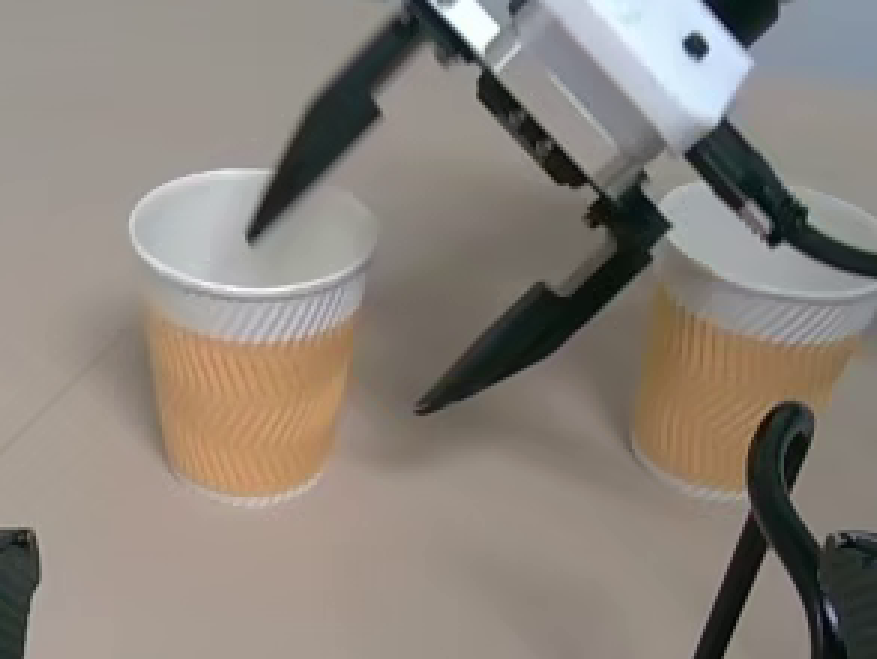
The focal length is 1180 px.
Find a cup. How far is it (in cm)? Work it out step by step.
Location: (249, 322)
Edge pixels: (147, 315), (352, 358)
Size in the image = √((352 − 147)² + (358 − 315)²) = 209 px
Actual size ≈ 6.1 cm
Distance from the camera = focal length × actual size / size in the image = 1180 × 6.1 / 209 = 34.4 cm
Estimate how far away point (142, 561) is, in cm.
33.9
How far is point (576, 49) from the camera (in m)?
0.249
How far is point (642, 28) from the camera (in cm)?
24.5
